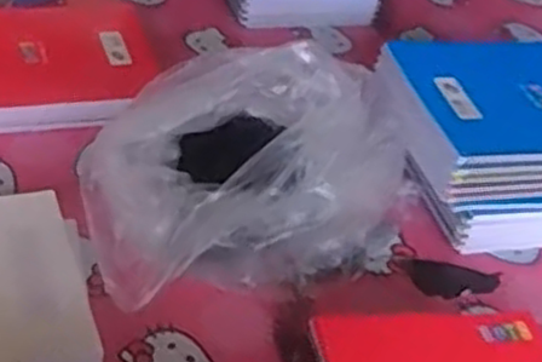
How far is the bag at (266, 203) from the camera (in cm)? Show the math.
Endpoints: (81, 199), (404, 150)
Actual size ~ 33.4 cm
Size in the image = sqrt((404 - 81)**2 + (199 - 150)**2) = 327 px
Focal length ~ 840 px
Depth = focal length * actual size / size in the image = 840 * 33.4 / 327 = 85.8 cm
